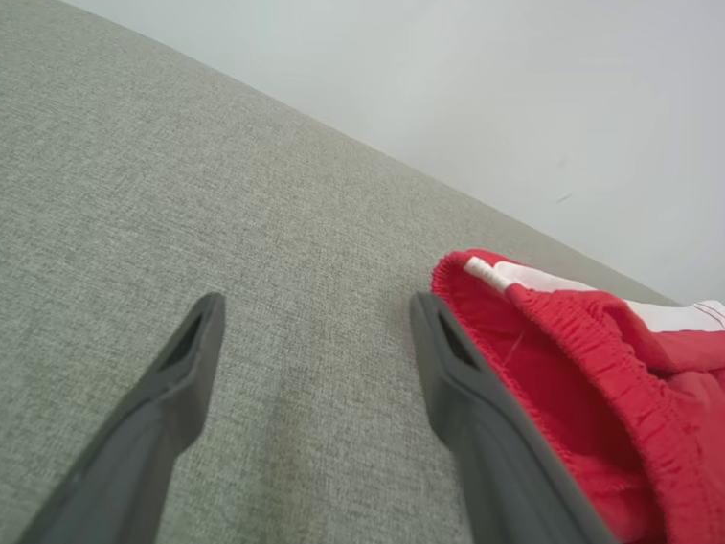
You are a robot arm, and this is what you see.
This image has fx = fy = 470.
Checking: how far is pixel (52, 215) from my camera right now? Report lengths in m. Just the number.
0.149
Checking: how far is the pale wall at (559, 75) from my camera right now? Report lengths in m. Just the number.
0.496
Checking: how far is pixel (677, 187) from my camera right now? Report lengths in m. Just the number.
0.572
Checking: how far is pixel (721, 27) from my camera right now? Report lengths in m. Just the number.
0.476
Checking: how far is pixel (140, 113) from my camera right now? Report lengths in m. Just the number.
0.221
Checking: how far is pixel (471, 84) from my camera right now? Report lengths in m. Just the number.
0.497
